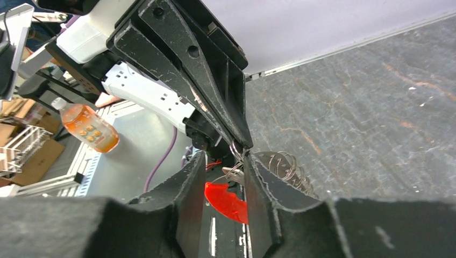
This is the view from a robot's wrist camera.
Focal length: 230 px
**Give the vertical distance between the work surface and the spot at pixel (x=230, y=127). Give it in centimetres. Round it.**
It's 31 centimetres up.

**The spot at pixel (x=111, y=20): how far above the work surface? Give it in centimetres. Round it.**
It's 39 centimetres up.

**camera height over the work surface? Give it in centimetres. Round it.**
The camera is at 44 centimetres.

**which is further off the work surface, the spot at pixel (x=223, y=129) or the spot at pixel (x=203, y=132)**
The spot at pixel (x=223, y=129) is higher.

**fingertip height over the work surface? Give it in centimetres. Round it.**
I'd estimate 32 centimetres.

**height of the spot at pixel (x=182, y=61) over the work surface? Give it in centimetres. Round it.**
It's 36 centimetres up.

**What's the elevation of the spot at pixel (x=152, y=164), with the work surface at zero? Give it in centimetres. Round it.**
It's 0 centimetres up.

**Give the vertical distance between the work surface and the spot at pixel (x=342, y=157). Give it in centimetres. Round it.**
It's 0 centimetres up.

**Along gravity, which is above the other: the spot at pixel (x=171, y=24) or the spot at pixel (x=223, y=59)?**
The spot at pixel (x=171, y=24) is higher.

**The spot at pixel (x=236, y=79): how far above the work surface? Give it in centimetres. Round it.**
It's 31 centimetres up.

